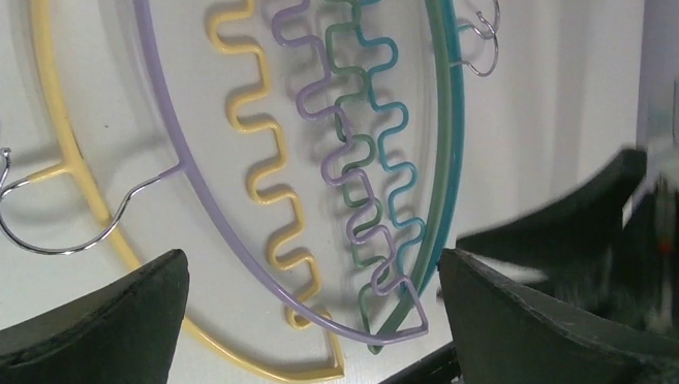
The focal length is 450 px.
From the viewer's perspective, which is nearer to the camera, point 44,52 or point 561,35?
point 44,52

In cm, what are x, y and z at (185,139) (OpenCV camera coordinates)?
(-8.6, -2.9, 24.4)

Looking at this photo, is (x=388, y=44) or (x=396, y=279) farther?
(x=396, y=279)

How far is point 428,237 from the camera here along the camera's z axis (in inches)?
15.37

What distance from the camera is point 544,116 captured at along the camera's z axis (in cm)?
51.1

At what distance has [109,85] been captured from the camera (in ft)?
0.724

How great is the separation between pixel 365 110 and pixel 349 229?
8.9cm

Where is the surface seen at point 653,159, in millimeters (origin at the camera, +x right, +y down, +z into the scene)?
(111, -11, 162)

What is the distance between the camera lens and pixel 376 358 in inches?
14.53

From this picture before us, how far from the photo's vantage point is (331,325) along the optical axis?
12.64 inches

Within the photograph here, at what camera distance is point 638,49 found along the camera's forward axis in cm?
67.7

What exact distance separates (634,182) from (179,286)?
8.22 inches

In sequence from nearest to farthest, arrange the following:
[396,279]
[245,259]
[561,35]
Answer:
[245,259], [396,279], [561,35]

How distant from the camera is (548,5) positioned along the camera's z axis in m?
0.494

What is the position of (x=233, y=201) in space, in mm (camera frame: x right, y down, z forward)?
(-66, 6, 272)

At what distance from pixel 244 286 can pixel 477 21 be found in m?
0.316

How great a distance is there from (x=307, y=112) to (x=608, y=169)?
0.178m

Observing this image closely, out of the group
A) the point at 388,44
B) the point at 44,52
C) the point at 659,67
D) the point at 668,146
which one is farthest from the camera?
the point at 659,67

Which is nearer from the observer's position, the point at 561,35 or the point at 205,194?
the point at 205,194

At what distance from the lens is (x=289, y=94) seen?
0.953 ft

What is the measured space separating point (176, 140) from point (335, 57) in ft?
0.423

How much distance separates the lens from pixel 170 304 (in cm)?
12.5

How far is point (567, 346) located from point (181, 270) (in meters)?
0.109
